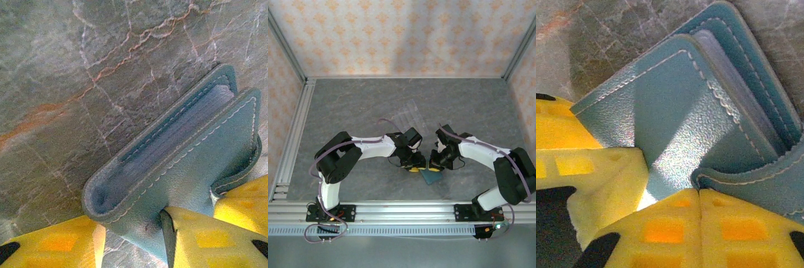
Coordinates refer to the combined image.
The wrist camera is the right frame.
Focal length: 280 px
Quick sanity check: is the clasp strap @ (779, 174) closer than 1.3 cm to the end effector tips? no
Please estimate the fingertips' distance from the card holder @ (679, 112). 1.3 in
